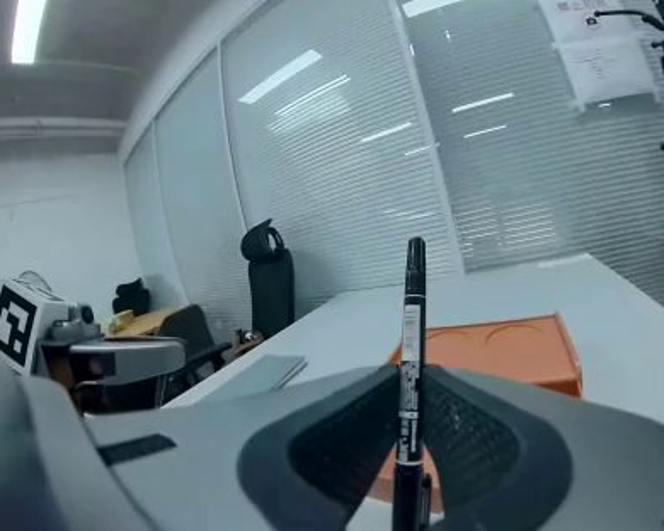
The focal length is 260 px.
- What depth does the camera see the black pen located at (411, 392) at in cm? Reply in plain English.
- The depth is 10.1cm.
- What distance separates the orange box located at (501, 353) from the camera in cm? Reply in plain English.
- Close to 28.1cm.
- Is it the surface at (307, 113) or the surface at (390, 312) that's farther from the camera? Reply in plain English.
- I'd go with the surface at (307, 113).
- i need the depth for the surface at (390, 325)
In cm, please. Reply in plain English.
- It's roughly 66.7cm from the lens.
- what's the real distance the surface at (189, 169) to the orange box located at (501, 353)
In cm, please. Reply in plain English.
- 203.6cm
- At what distance from the camera does the surface at (378, 196) appear in cm? Reply in plain English.
- About 99.4cm from the camera.
- What is the Euclidean distance between the black pen located at (411, 392) and the surface at (297, 331) in cm? Reply in plain English.
- Roughly 78.4cm.
